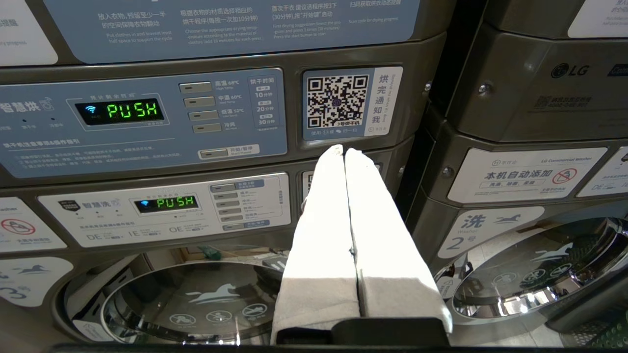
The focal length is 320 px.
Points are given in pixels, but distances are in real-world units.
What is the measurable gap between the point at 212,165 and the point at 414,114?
0.244m

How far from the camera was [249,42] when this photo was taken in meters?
0.270

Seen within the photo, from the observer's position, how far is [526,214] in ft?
1.779

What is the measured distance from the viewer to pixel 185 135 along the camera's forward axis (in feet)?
1.068

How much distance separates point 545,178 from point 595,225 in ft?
1.039

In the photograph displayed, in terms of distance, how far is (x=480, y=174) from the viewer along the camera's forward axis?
1.500ft

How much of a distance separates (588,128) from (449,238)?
263 mm

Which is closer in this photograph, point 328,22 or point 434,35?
point 328,22

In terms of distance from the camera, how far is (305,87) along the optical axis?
0.315 m

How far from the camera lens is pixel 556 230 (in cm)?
64.3

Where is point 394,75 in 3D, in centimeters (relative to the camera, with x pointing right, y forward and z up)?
(8.2, 32.6, 10.5)

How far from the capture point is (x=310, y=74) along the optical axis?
0.305 m

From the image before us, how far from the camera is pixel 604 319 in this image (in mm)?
1068

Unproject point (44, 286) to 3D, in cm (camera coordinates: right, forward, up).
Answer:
(-42.4, 50.3, -17.0)

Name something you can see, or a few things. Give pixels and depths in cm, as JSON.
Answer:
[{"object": "control panels", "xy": [142, 120], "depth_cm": 30.6}, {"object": "basket", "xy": [611, 338], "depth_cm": 100.6}]

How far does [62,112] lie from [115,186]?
0.335 feet

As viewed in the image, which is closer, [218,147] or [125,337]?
[218,147]
